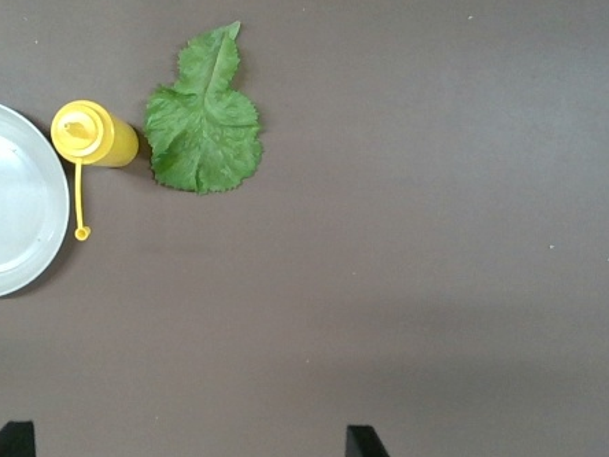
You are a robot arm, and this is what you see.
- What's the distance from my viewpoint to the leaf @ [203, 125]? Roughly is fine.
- Roughly 0.52m from the viewpoint.
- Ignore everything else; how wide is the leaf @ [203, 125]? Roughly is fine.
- It measures about 0.10m.
